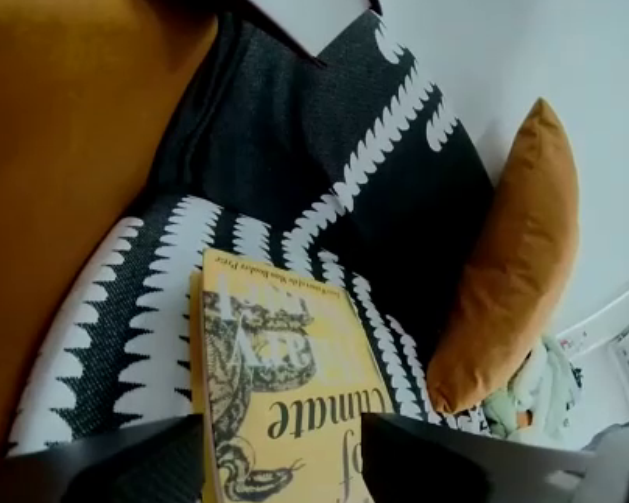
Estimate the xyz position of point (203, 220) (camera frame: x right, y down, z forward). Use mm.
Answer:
(-116, -37, 236)

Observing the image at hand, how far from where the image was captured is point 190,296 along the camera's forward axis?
157 mm

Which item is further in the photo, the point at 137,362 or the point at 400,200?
the point at 400,200

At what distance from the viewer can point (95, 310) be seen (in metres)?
0.11

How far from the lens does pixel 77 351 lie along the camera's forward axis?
0.269 ft

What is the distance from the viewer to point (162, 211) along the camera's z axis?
0.21 meters

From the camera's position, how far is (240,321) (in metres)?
0.14

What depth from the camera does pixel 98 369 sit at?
0.274 ft

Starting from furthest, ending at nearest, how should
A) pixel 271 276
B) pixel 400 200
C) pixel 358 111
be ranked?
pixel 400 200, pixel 358 111, pixel 271 276

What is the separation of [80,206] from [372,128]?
0.31m

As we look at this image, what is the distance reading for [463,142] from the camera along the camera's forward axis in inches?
13.66

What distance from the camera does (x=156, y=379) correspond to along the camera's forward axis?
100 millimetres

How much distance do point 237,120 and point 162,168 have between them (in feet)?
0.31

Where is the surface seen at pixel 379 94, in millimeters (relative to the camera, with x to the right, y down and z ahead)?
(81, -195, 275)

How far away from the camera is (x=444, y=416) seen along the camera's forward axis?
10.88 inches

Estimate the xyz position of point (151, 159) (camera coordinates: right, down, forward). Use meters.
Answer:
(-0.158, -0.100, 0.204)

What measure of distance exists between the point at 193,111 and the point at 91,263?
171 millimetres

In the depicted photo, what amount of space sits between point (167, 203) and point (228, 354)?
190 mm

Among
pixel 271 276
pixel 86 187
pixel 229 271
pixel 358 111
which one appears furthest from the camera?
pixel 358 111

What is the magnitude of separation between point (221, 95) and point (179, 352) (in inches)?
9.59

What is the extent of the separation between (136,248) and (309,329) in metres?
0.15

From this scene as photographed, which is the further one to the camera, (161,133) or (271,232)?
(271,232)

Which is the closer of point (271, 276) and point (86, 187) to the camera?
point (86, 187)
